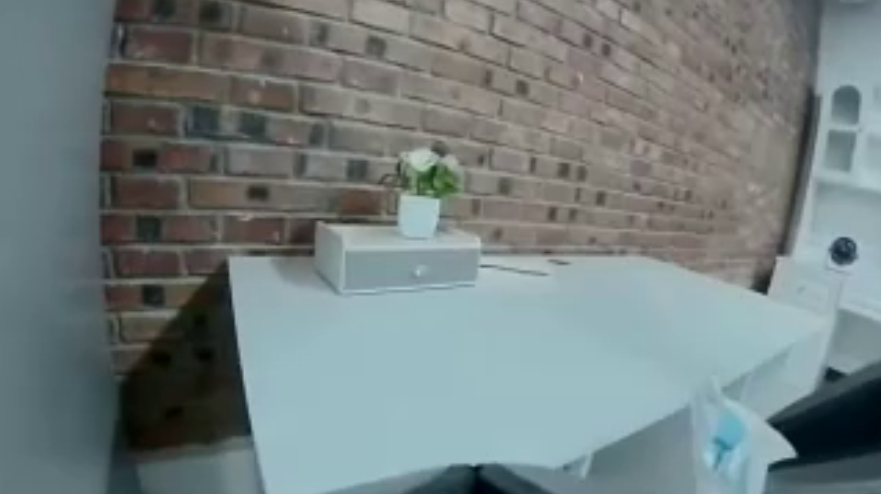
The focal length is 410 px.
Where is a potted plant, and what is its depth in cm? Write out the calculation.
Pixel: (426, 178)
Endpoints: (399, 223), (441, 152)
Size in the image = sqrt((441 - 399)^2 + (223 - 152)^2) = 82 px
Real size: about 13.4 cm
Depth = focal length * real size / size in the image = 410 * 13.4 / 82 = 67.0 cm
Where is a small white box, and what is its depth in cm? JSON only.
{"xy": [357, 260], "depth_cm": 55.9}
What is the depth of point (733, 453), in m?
0.141
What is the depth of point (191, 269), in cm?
62.9
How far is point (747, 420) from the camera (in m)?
0.147
